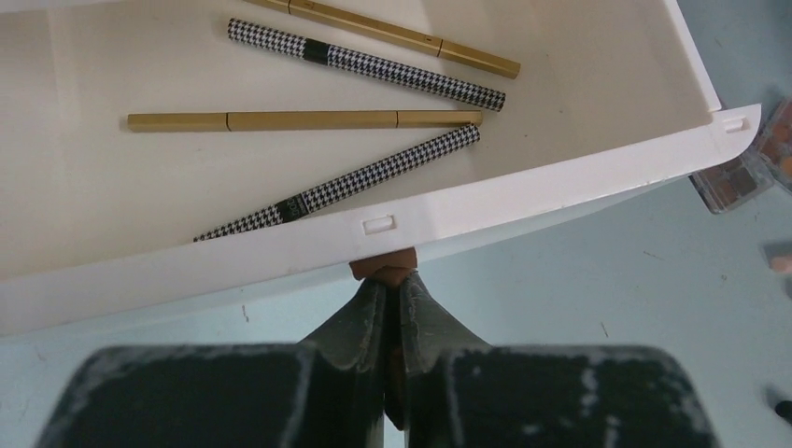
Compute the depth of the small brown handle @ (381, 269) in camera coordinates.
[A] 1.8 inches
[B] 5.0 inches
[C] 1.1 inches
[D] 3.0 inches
B
